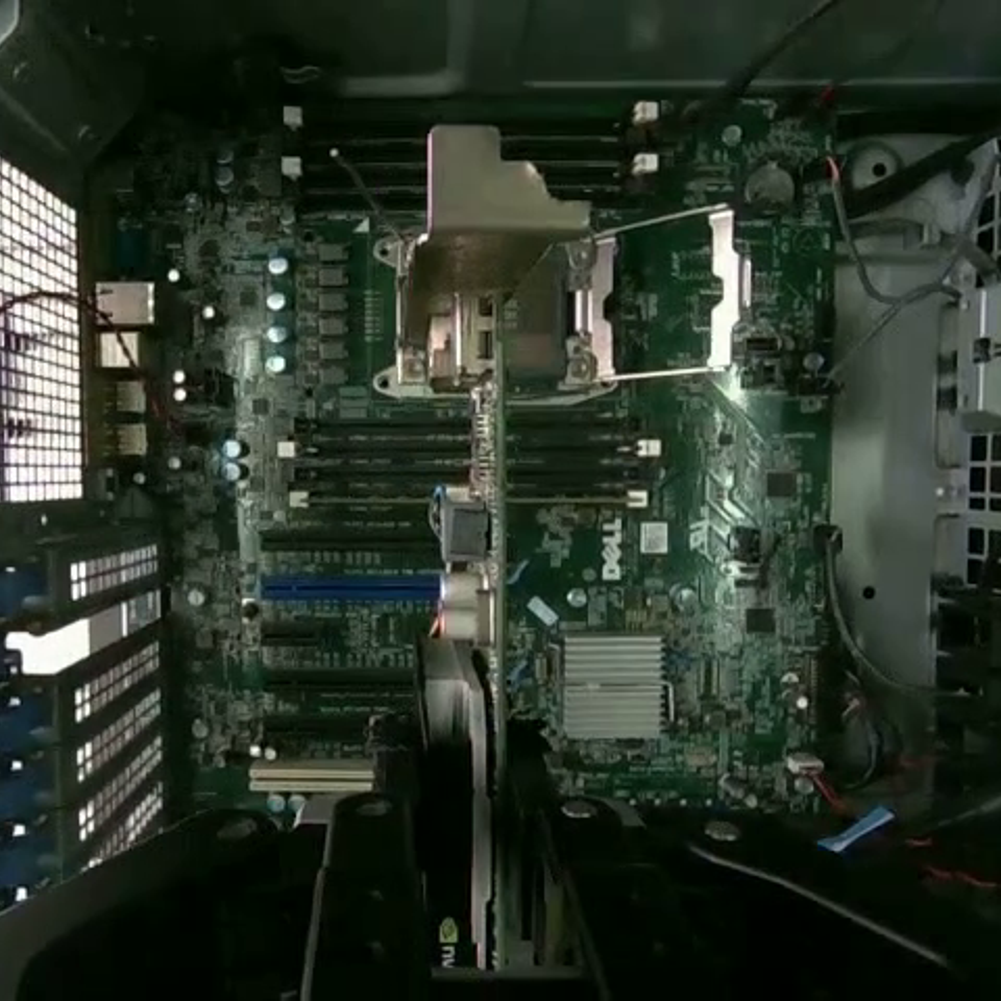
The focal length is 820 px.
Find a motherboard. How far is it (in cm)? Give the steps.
Location: (666, 464)
Edge pixels: (129, 463), (829, 455)
Size in the image = √((829 − 129)² + (463 − 455)²) = 700 px
Actual size ≈ 29.8 cm
Depth = focal length × actual size / size in the image = 820 × 29.8 / 700 = 34.9 cm
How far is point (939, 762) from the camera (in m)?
0.309
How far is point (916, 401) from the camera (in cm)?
35.9
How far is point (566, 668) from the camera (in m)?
0.350
